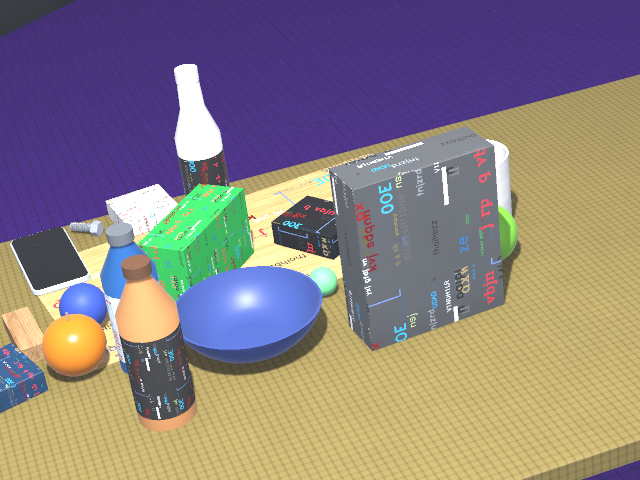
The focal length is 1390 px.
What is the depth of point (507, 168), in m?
1.728
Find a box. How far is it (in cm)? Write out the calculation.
Position in the image: (418, 236)
Edge pixels: (409, 144), (433, 329)
Size in the image = sqrt((433 - 409)^2 + (329 - 144)^2) = 187 px
Real size ≈ 21.7 cm
Depth = focal length * real size / size in the image = 1390 * 21.7 / 187 = 161.3 cm
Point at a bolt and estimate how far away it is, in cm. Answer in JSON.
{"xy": [90, 228], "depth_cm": 188.4}
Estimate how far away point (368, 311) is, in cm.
154.5
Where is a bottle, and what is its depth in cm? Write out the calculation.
Position in the image: (197, 135)
Edge pixels: (184, 64), (206, 183)
Size in the image = sqrt((206 - 184)^2 + (183 - 64)^2) = 121 px
Real size ≈ 15.8 cm
Depth = focal length * real size / size in the image = 1390 * 15.8 / 121 = 181.5 cm
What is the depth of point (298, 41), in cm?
456.1
